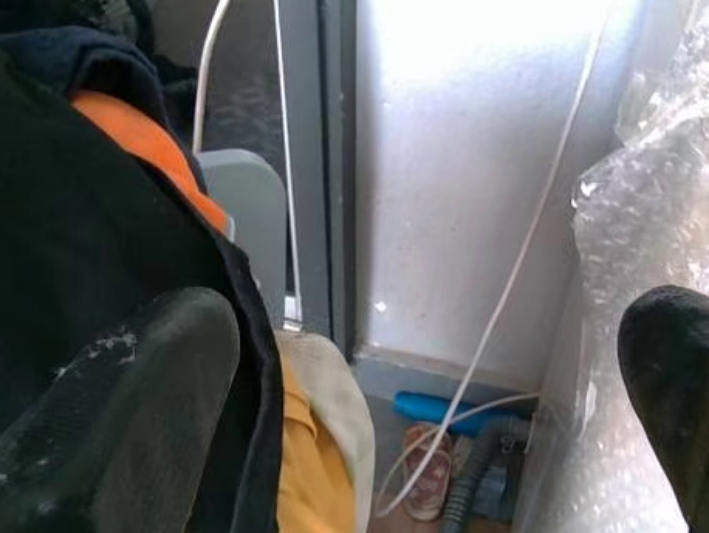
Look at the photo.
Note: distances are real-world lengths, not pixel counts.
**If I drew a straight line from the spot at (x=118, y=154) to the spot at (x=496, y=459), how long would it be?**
Approx. 804mm

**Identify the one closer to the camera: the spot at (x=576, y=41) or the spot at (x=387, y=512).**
The spot at (x=576, y=41)

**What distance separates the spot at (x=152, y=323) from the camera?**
Approx. 84mm

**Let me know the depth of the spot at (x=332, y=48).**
Approx. 761mm

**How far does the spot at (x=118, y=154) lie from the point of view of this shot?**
Approx. 175mm

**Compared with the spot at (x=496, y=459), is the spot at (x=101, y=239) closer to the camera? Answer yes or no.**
Yes

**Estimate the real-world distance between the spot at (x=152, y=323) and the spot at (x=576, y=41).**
Approx. 718mm

